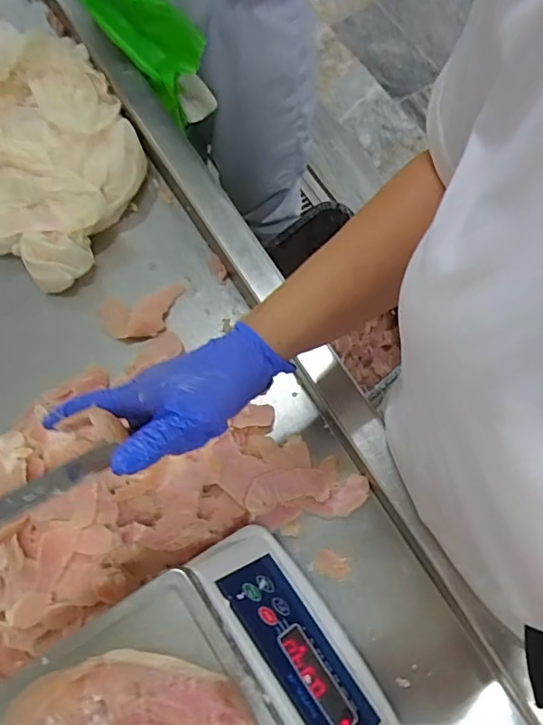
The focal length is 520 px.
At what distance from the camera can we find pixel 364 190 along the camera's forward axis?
1714mm

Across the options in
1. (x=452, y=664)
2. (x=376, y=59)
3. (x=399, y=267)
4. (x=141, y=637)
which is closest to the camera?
(x=141, y=637)

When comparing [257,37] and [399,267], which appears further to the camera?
[257,37]

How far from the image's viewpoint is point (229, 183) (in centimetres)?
109.5

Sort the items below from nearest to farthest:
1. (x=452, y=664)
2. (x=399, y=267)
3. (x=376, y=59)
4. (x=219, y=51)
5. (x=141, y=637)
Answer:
(x=141, y=637)
(x=399, y=267)
(x=452, y=664)
(x=219, y=51)
(x=376, y=59)

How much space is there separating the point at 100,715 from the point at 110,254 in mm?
498

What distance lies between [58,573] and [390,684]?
30.7 centimetres

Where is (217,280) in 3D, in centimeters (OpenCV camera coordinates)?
(-5.5, -8.5, 61.4)

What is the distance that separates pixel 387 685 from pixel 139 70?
2.403ft

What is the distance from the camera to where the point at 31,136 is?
65.1cm

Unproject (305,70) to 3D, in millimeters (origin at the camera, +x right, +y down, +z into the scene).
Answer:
(65, -454, 900)

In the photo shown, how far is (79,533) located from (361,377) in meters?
0.72

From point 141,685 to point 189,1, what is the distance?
0.76 m

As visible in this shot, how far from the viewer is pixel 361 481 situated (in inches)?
19.22

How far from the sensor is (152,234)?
2.108 ft

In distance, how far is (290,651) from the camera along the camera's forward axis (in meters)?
0.39

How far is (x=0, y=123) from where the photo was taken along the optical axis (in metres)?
0.67

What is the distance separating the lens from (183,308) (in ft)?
1.97

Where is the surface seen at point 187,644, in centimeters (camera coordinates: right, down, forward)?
(-5.5, 18.9, 33.2)

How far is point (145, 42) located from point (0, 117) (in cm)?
18.7

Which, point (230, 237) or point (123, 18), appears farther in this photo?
point (123, 18)

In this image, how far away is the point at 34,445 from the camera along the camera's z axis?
1.656 ft
